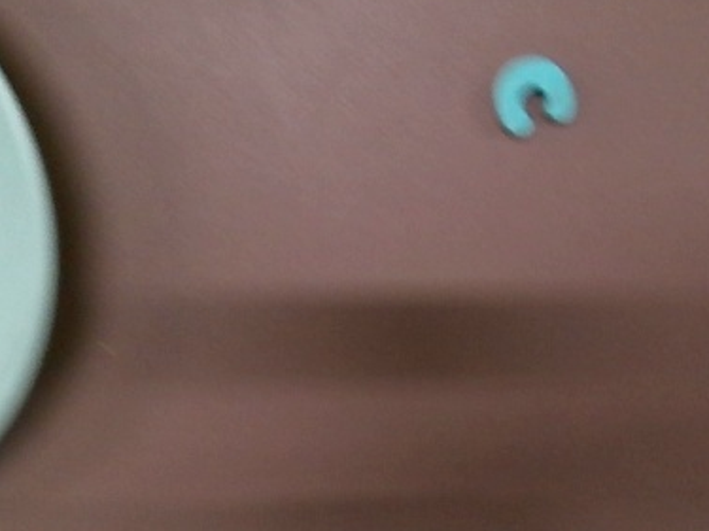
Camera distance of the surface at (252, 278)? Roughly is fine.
roughly 10 inches

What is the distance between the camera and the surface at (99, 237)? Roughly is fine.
roughly 10 inches

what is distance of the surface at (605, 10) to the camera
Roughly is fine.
roughly 10 inches

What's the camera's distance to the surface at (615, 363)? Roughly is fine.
roughly 10 inches

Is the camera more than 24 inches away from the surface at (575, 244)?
nope

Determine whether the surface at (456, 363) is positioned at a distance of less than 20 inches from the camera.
yep

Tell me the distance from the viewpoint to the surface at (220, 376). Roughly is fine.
roughly 10 inches

